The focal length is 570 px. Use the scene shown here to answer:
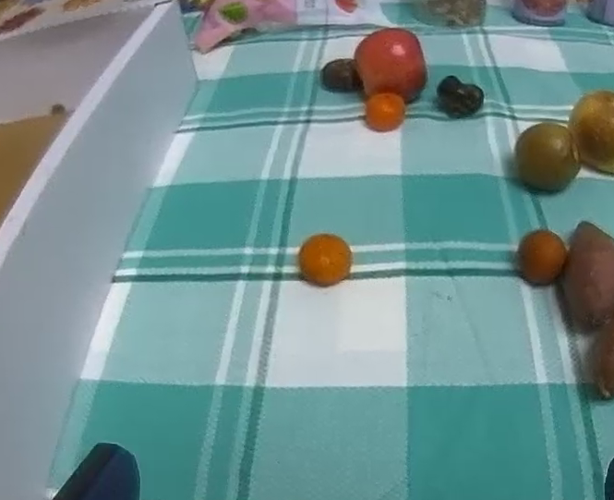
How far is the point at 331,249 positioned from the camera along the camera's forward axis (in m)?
0.337

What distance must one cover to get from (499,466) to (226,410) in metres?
0.142

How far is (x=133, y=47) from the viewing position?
1.336 feet

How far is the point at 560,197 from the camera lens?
37.4cm

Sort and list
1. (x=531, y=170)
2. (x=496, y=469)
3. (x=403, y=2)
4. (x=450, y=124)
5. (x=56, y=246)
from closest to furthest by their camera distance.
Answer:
(x=496, y=469) → (x=56, y=246) → (x=531, y=170) → (x=450, y=124) → (x=403, y=2)

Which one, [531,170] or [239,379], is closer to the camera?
[239,379]

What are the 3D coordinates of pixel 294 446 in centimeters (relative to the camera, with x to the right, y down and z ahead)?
(-0.8, 9.7, 27.1)

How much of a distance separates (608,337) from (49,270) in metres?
0.299

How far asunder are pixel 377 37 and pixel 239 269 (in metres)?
0.232

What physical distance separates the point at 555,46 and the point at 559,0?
70 millimetres

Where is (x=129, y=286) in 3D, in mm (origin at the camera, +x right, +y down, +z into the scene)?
(-118, 23, 367)

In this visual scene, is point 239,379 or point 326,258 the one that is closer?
point 239,379

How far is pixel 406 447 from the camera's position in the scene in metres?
0.262

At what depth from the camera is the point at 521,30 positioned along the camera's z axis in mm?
574

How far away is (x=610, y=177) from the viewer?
0.383 metres

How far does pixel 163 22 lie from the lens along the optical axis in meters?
0.455

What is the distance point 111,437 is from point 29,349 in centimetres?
6.6

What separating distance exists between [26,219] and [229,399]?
0.145 meters

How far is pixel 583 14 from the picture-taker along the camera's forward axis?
0.602 meters

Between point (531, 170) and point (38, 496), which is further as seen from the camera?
point (531, 170)

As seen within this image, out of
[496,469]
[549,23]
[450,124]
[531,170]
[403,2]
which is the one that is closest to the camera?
[496,469]

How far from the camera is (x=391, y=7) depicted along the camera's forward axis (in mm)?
637

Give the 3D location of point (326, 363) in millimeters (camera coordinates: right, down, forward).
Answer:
(10, 61, 304)
